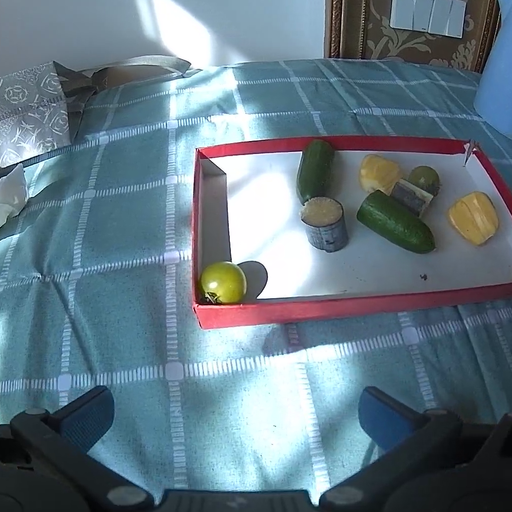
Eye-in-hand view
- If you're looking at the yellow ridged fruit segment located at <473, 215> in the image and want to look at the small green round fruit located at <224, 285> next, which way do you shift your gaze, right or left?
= left
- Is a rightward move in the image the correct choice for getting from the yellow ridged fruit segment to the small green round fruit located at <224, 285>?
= no
